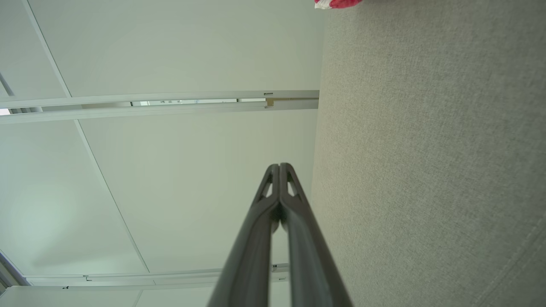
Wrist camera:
What distance separates point (x=156, y=113) from point (x=338, y=65)? (Unit: millimeters) Roughly is fine.
=> 676
distance camera point (x=338, y=65)
(Unit: millimeters) Roughly is fine.
=> 355
Order point (x=156, y=113) and point (x=394, y=199) by distance to the camera: which is closest?
=> point (x=394, y=199)
